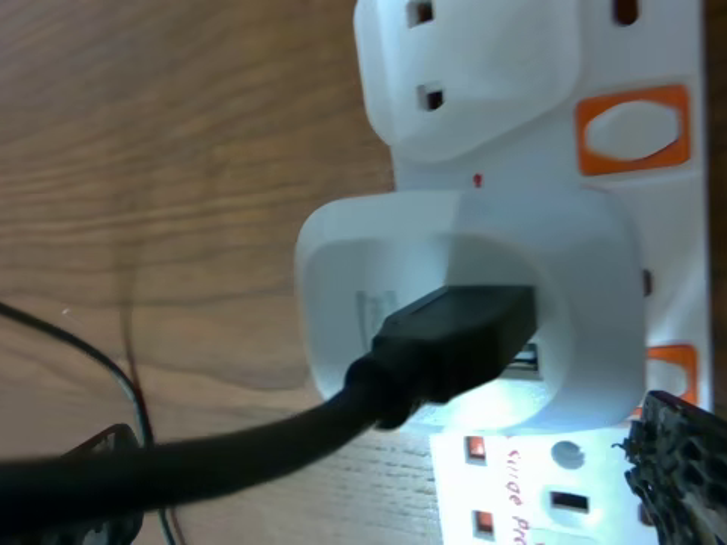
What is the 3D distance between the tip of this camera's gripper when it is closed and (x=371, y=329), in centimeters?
2.3

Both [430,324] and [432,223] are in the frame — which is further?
[432,223]

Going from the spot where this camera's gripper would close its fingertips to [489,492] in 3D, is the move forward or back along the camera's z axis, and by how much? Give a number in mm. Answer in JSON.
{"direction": "forward", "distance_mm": 35}

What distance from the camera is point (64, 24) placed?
0.204 meters

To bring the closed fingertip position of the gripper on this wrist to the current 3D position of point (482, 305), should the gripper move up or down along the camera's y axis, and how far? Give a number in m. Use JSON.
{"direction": "up", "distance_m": 0.030}

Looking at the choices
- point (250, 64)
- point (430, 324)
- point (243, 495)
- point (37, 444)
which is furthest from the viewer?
point (37, 444)

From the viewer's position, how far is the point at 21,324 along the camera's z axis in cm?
27.2

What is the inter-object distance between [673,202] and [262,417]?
16.1 centimetres

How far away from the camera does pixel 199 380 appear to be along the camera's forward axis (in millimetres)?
213

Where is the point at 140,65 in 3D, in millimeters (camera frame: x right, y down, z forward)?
(-86, -80, 189)

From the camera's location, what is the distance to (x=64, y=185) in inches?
8.96

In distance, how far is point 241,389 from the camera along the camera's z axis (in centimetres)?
20.1

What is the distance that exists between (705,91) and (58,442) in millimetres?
336

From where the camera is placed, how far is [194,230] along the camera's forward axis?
195 mm

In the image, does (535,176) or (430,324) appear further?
(535,176)

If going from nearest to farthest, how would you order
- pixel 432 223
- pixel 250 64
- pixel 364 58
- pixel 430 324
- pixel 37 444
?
1. pixel 430 324
2. pixel 432 223
3. pixel 364 58
4. pixel 250 64
5. pixel 37 444

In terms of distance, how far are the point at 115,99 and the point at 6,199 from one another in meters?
0.104

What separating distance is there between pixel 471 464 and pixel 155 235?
0.504ft

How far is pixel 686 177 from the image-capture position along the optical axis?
99 millimetres

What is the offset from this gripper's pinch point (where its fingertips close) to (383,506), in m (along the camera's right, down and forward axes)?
(0.006, 0.051, 0.085)

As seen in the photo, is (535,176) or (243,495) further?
(243,495)

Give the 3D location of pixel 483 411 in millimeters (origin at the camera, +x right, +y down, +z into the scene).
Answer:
(22, 25, 89)

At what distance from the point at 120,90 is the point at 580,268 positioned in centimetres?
19.2

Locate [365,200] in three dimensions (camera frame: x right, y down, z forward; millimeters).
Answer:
(0, -14, 99)

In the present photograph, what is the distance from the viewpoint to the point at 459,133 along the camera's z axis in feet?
0.364

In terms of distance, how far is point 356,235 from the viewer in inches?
3.77

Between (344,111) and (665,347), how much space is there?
0.359ft
